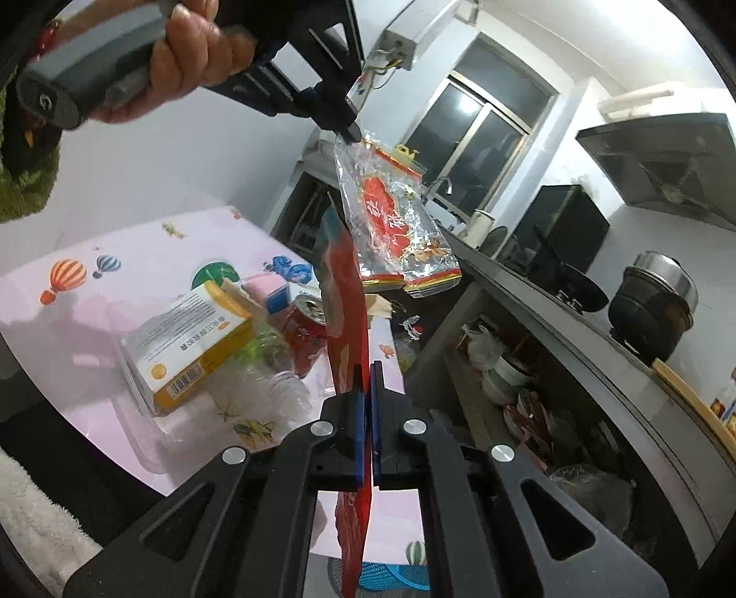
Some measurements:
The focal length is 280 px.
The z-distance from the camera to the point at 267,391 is 25.0 cm.
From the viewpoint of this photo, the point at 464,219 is 189.7 cm away.
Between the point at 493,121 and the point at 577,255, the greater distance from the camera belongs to the point at 493,121.
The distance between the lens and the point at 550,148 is 145.9 cm.
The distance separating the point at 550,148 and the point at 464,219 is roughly 89.2 cm.
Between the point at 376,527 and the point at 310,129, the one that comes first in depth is the point at 376,527.
